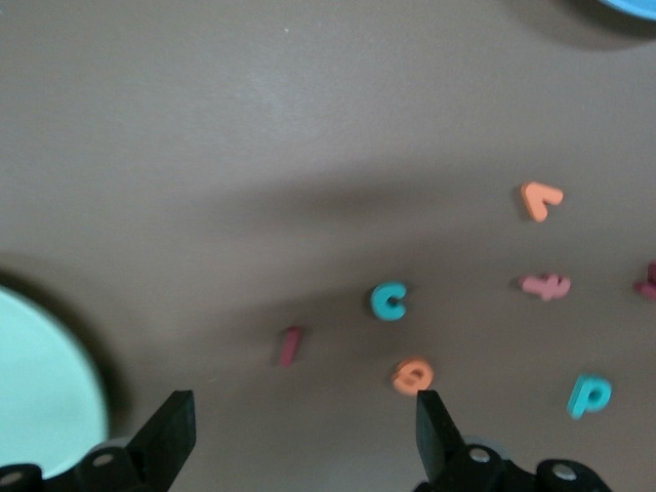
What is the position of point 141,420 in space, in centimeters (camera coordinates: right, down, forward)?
(-13.8, 12.5, 28.8)

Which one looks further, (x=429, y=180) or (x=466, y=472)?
(x=429, y=180)

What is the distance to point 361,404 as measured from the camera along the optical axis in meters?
0.293

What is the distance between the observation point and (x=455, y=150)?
0.251 metres

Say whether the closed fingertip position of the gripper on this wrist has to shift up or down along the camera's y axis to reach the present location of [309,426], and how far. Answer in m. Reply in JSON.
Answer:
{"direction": "down", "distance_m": 0.070}

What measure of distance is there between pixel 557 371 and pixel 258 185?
0.254 metres

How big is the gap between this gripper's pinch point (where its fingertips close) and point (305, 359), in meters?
0.119

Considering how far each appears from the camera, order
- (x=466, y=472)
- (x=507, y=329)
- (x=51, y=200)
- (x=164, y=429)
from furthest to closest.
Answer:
(x=507, y=329) > (x=51, y=200) > (x=164, y=429) > (x=466, y=472)

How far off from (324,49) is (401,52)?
0.151 feet

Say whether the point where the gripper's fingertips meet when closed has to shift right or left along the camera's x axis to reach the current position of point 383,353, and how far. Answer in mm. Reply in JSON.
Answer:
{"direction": "right", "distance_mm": 48}

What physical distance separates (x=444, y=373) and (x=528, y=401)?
7.1cm

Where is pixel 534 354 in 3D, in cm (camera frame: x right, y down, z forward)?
(14.8, 7.6, 28.8)

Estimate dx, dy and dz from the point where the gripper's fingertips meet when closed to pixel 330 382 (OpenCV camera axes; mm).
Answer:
(10, 34, 123)

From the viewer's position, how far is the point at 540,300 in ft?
0.913

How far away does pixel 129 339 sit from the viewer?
0.894 ft

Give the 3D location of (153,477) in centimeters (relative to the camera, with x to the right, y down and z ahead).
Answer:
(-5.3, 6.7, 11.7)

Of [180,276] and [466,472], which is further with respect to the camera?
[180,276]

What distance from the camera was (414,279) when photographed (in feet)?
0.889

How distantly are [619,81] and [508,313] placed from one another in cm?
16.2

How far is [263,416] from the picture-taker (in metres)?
0.292

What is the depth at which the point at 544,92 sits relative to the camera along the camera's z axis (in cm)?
24.5

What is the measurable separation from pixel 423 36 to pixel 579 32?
0.311ft

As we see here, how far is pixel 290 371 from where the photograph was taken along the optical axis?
0.284m

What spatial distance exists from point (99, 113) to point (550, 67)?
276 millimetres

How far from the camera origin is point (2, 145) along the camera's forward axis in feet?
0.787

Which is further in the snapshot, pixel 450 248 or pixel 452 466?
pixel 450 248

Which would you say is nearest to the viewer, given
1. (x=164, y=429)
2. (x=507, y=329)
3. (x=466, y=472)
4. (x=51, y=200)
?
(x=466, y=472)
